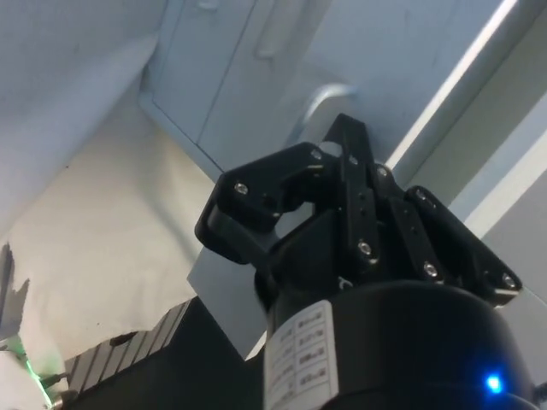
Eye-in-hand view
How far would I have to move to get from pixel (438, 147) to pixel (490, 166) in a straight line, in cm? 3.9
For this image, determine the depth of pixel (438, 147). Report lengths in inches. 14.5
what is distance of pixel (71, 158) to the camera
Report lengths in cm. 53.2
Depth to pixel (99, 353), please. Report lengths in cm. 97.6
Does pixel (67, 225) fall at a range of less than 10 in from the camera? No
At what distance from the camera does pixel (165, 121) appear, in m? 0.550
